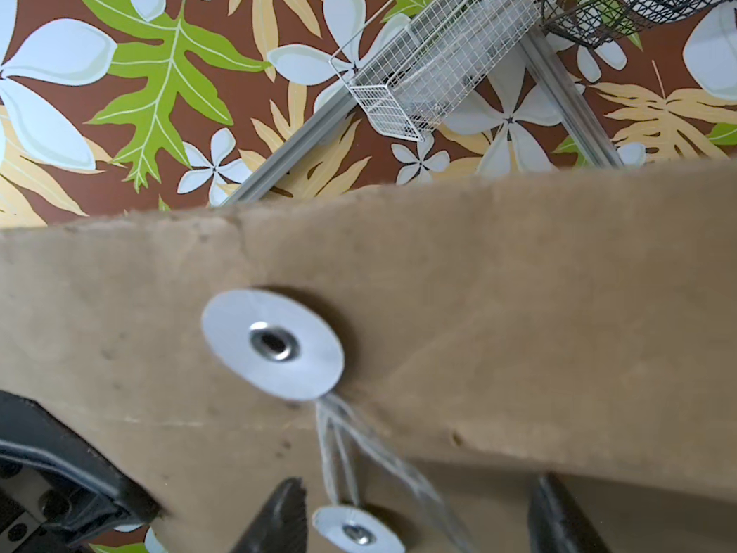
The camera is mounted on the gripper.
**Question:** Should the arm shift up or down, in the image from its camera, to be aimed at the round white disc seen at (268, 337)? Answer in a sentence.
**Answer:** For the jaws to point directly at the round white disc seen at (268, 337), the camera frame direction is up.

**Question:** Should the hand be moved left or right to match up with the round white disc seen at (268, 337)? Answer in a sentence.
**Answer:** Measured against the claw, the round white disc seen at (268, 337) lies left.

**Question:** what depth is the round white disc seen at (268, 337) at
Answer in a sentence.
**Answer:** In camera coordinates, the round white disc seen at (268, 337) has a depth of 3 inches.

